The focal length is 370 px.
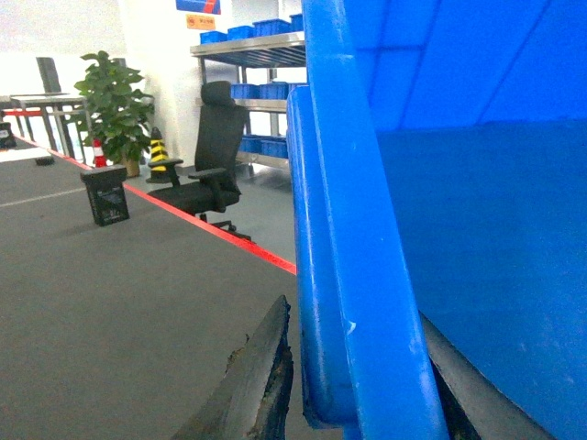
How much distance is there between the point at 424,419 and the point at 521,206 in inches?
9.65

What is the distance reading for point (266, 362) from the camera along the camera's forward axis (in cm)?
7.9

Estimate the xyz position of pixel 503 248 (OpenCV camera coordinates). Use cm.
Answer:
(13.4, 1.4, 24.8)

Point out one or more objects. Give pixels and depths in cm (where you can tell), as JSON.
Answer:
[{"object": "black office chair", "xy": [206, 164]}, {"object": "black crate", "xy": [105, 194], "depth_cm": 92.5}, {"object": "plant", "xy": [115, 100]}]

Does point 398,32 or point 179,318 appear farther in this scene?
point 179,318

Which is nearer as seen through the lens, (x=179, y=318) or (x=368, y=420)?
(x=368, y=420)

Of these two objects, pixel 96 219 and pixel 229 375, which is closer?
pixel 229 375

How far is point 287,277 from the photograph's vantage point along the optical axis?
69.2 centimetres

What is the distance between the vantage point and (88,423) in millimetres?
403

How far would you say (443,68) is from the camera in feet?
0.780

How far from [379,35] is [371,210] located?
17.0 centimetres

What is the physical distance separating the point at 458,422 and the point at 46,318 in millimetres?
687

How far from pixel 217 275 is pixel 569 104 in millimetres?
588

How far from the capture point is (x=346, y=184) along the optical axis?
3.31 inches

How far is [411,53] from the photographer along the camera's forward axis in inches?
8.81

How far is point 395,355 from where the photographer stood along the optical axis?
70mm

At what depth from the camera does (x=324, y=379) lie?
0.073m

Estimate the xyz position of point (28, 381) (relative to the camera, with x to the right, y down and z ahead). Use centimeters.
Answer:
(-33.9, 19.1, 46.0)
